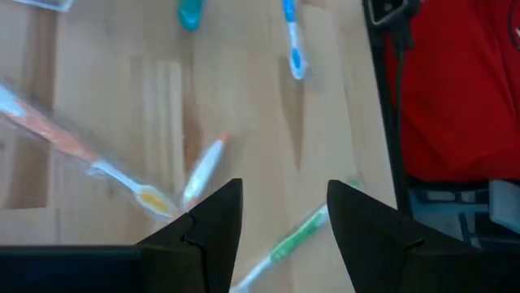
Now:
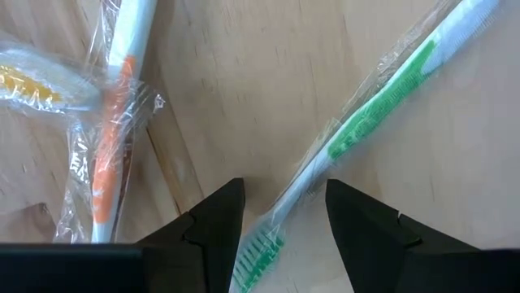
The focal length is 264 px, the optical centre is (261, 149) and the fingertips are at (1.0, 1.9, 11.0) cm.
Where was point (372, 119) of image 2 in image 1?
[292, 245]
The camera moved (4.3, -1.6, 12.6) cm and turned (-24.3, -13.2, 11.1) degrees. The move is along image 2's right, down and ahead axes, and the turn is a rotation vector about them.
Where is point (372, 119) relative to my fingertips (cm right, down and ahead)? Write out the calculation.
Match in image 1: (292, 245)
Lens distortion: small
Without the rotation = (292, 245) rotated by (24.3, 13.2, -11.1) degrees = (361, 118)
Shift in x = 361 - 372 = -11 px
Pixels from centre = 361 - 261 = 100 px
Depth = (focal length * move right - pixels from centre * move ahead) / shift = (264 * 4.3 - 100 * 12.6) / (-11) = (1135.2 - 1260) / (-11) = -124.8 / (-11) = 11.3 cm
Right of the camera = (x - centre x) * depth / focal length = (372 - 261) * 11.3 / 264 = 4.8 cm
Down from the camera = (y - centre y) * depth / focal length = (119 - 149) * 11.3 / 264 = -1.3 cm
From the fingertips = (right, down, depth) - fingertips = (4.8, -1.3, 11.3) - (1.0, 1.9, 11.0) = (3.8, -3.2, 0.3) cm
Between the fingers? no
